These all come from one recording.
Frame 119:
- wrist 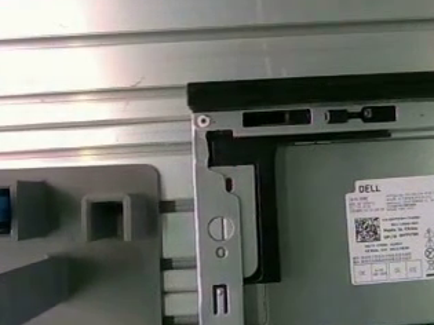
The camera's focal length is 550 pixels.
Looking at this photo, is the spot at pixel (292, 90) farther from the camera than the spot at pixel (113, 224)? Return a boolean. False
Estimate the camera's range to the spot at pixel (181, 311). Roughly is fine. About 379 millimetres
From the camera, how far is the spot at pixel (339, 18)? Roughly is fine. About 380 millimetres
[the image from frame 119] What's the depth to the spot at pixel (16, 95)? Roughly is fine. About 395 millimetres
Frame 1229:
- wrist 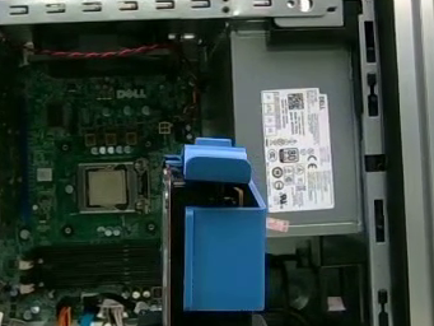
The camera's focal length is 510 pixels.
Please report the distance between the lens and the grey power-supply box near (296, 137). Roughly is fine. About 325 millimetres
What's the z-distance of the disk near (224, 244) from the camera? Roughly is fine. About 122 millimetres
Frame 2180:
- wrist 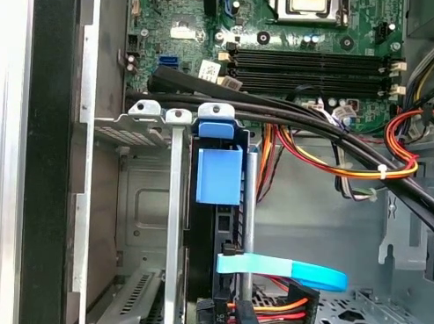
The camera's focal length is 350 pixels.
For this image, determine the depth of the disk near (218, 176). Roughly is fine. About 166 millimetres
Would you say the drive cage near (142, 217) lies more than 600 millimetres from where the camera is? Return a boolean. False
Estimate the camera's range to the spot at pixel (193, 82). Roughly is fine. About 240 millimetres
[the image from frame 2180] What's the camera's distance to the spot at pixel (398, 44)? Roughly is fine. About 318 millimetres
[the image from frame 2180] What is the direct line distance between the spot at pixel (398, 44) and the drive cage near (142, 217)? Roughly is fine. About 277 millimetres
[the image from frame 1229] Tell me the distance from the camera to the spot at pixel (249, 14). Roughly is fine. About 305 millimetres
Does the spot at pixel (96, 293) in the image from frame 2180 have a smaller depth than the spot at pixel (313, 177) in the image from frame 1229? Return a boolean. True
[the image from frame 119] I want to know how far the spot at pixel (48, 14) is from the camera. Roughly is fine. About 396 millimetres
